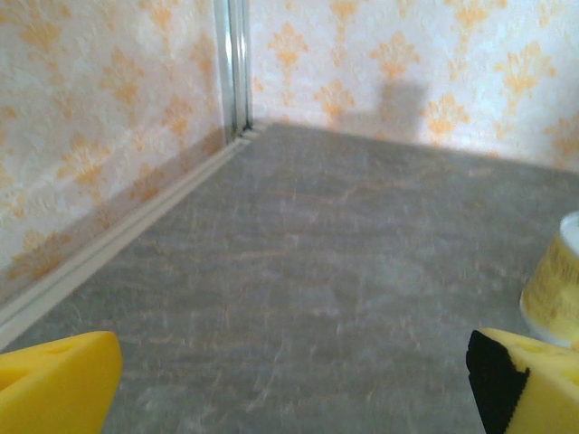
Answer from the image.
From the camera, how far is the spot at pixel (270, 30)? Answer in a sentence.
It's roughly 47.7 cm from the lens.

I want to know how far the spot at pixel (287, 391) is from the camera. Answer in a sentence.
I'd say 19.0 cm.

Of the two, the spot at pixel (282, 120) and the spot at pixel (52, 252), which one is farther back? Answer in a sentence.
That would be the spot at pixel (282, 120).

How far does the spot at pixel (29, 219) sit from the spot at pixel (25, 317)? Tell me briefly.
roughly 10.9 cm

If you measured from the camera, would the spot at pixel (25, 317) or the spot at pixel (29, 219) be closer? Answer in a sentence.
The spot at pixel (25, 317) is closer.

